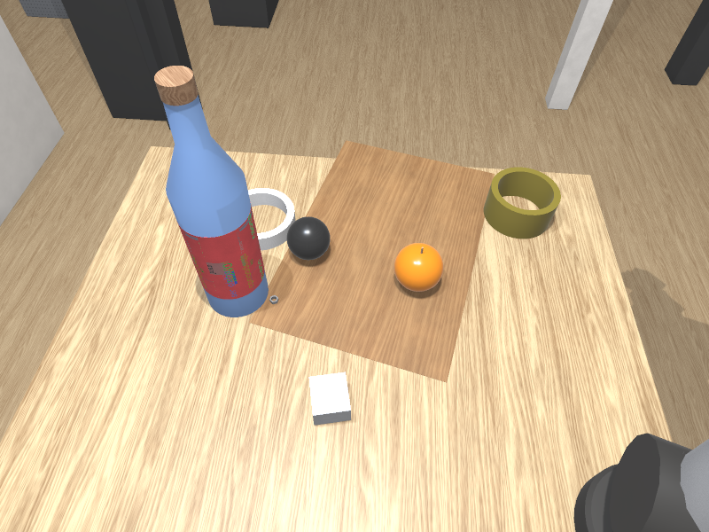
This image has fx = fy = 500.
Is it the block located at x=330, y=398 or the ball located at x=308, y=238 that's farther from the camera? Reply in plain English. -> Looks like the ball.
Work out how far the bottle located at x=211, y=203 is from the camera's viewpoint. Give it in centimeters. Reply in plain English. -> 45.8 cm.
What's the distance from my viewpoint to pixel x=627, y=203, in centimeters? Reply in plain English. -> About 165.1 cm from the camera.
What's nearer the camera in this picture, pixel x=179, y=250 or pixel x=90, y=126? Reply in plain English. -> Pixel x=179, y=250, it seems.
